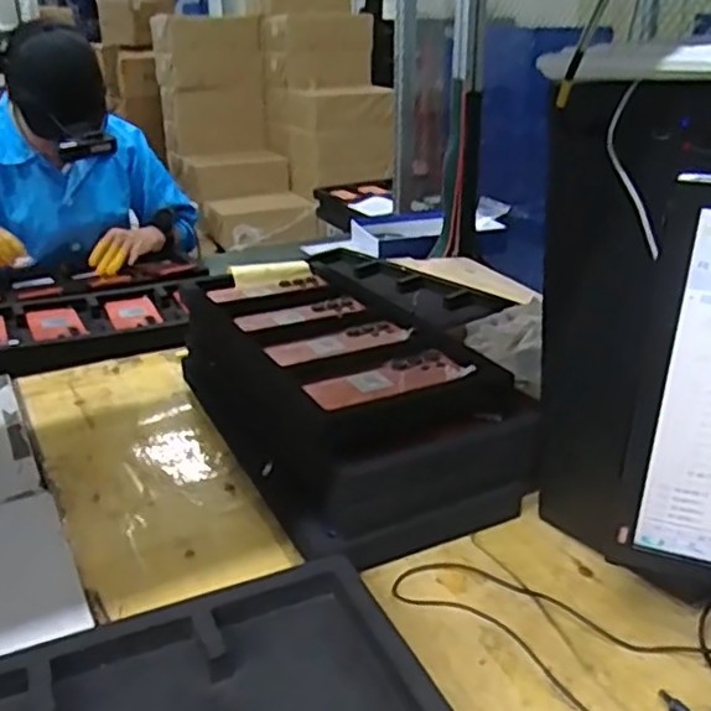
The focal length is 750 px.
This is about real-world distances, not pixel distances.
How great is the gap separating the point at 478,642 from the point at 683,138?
0.410m

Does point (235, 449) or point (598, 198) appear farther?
point (235, 449)

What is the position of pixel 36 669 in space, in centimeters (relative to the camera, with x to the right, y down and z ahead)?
(-22.4, 22.0, 52.3)

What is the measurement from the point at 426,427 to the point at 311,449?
114 millimetres

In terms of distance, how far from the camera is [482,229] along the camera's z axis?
63.39 inches

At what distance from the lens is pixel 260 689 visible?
0.525m

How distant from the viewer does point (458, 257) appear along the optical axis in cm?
151.9

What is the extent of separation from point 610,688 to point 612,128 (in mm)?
410

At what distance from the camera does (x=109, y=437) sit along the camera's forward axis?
3.024 ft

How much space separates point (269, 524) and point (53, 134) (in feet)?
3.020

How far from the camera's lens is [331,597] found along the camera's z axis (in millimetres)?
612

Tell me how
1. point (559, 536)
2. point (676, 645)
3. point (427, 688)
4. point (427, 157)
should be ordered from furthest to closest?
point (427, 157)
point (559, 536)
point (676, 645)
point (427, 688)

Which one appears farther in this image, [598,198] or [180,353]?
[180,353]

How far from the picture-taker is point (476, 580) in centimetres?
66.4

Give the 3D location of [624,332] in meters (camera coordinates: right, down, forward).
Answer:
(0.232, -0.020, 0.642)

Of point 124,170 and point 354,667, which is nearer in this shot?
point 354,667

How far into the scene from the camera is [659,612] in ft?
2.060

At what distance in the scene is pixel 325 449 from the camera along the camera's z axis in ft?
2.318

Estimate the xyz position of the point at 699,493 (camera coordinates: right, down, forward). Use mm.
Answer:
(243, 97, 526)

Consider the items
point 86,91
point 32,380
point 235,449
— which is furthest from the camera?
point 86,91

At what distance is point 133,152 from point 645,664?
1350 mm

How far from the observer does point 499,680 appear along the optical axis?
0.562m

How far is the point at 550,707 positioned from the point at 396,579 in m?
0.173
